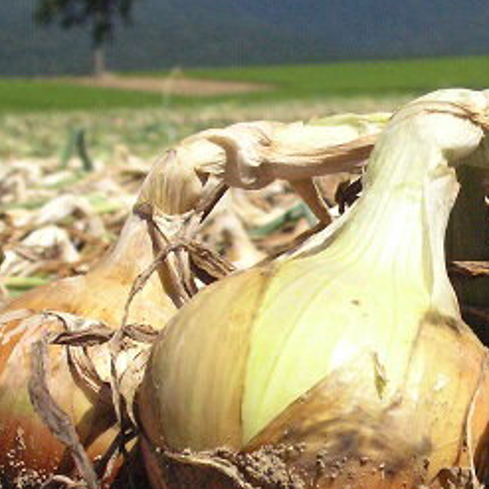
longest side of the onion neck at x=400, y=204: 2 inches.
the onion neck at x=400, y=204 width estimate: 1 inch.
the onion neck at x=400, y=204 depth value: 21 inches.
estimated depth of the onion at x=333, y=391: 21 inches.
